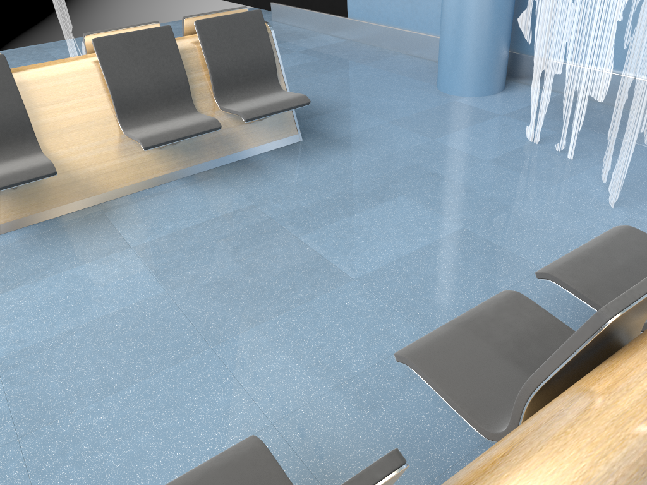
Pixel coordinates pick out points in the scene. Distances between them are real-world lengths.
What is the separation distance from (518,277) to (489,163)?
1265 mm

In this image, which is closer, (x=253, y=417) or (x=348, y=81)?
(x=253, y=417)

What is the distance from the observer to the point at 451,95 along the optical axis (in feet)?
15.9

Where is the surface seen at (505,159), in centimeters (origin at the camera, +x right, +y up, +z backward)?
(119, 54, -367)

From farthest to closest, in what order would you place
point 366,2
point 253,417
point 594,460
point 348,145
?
point 366,2 → point 348,145 → point 253,417 → point 594,460

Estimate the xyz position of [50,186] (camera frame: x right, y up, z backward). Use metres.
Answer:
(-1.60, 0.33, -3.30)

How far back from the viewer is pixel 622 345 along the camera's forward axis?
146 cm

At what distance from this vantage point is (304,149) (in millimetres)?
3987

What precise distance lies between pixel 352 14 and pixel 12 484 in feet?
20.0

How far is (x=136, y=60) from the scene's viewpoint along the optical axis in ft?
11.2

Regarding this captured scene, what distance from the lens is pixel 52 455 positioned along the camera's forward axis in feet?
6.17

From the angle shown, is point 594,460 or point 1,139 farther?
point 1,139

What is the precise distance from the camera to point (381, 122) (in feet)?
14.3

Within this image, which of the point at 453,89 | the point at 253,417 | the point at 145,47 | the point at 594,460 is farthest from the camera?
the point at 453,89

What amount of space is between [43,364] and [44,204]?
53.1 inches

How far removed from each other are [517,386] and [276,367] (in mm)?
965

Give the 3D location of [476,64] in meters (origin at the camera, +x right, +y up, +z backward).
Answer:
(1.26, 1.47, -4.62)

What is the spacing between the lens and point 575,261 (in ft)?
6.42

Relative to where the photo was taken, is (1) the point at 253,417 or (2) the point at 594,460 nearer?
(2) the point at 594,460

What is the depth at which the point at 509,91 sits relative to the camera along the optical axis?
15.8ft

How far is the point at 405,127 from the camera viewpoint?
425cm

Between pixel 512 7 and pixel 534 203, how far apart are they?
217cm

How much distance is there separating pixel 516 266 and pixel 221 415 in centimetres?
152
